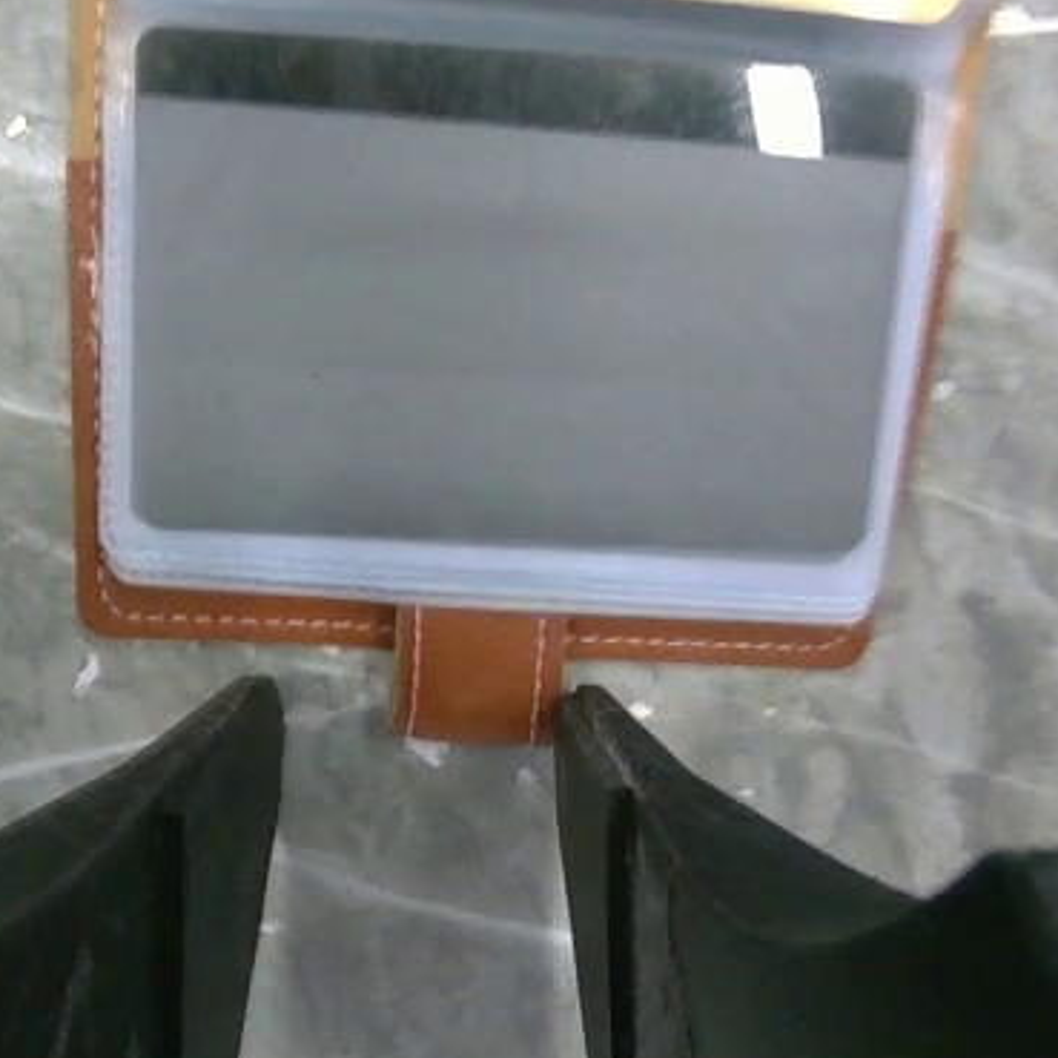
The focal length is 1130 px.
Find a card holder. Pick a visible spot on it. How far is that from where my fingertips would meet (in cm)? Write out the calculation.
Where the fingertips would meet: at (436, 692), depth: about 14.9 cm
Card holder: at (182, 560), depth: about 13.7 cm
Forward = object depth - fingertip depth = 13.7 - 14.9 = -1.2 cm
Right of the fingertips: about -3.1 cm
Down from the fingertips: about -1.7 cm
Distance = sqrt(forward^2 + right^2 + down^2) = sqrt((-1.2)^2 + (-3.1)^2 + (-1.7)^2) = 3.7 cm
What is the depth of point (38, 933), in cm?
7.3
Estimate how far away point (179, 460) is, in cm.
13.3
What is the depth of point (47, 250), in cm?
13.5
